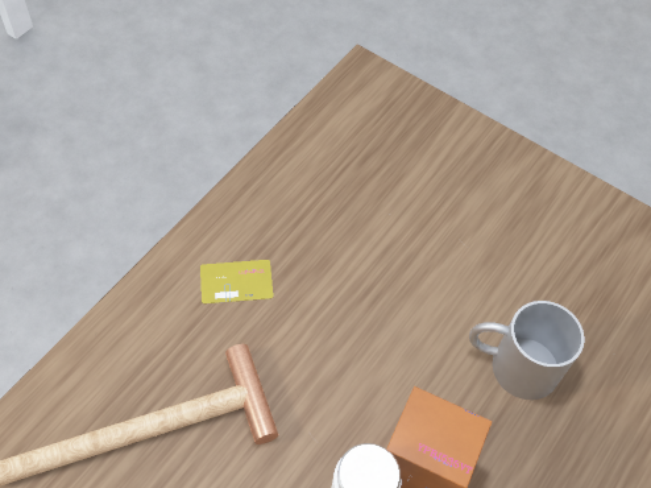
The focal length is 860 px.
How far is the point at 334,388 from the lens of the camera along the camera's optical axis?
97.8 cm

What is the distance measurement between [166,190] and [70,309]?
37.5 cm

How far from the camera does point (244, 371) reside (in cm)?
95.5

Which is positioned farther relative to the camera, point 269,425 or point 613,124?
point 613,124

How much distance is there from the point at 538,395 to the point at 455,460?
19.2 centimetres

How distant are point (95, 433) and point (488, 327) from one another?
43.6 cm

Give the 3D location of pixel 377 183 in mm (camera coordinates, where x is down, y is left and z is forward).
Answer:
(-79, -68, 1129)

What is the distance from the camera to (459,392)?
3.228 ft

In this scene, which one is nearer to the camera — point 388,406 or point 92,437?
point 92,437

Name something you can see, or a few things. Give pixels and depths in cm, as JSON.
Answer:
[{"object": "mug", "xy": [540, 340], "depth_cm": 101.1}, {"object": "hammer", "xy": [156, 424], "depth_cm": 92.0}, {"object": "card", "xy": [236, 281], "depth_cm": 104.2}, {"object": "box", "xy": [436, 451], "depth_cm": 82.5}]

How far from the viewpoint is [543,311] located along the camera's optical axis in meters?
0.959

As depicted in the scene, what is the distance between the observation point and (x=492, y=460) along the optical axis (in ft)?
3.099

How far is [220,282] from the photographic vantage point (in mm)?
1040

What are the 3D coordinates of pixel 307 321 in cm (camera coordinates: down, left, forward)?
(9.1, 2.1, 102.0)

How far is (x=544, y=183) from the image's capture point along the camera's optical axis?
114.2cm

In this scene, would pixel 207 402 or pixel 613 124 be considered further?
pixel 613 124

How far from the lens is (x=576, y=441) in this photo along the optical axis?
961 millimetres

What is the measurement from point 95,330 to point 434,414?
41.1cm
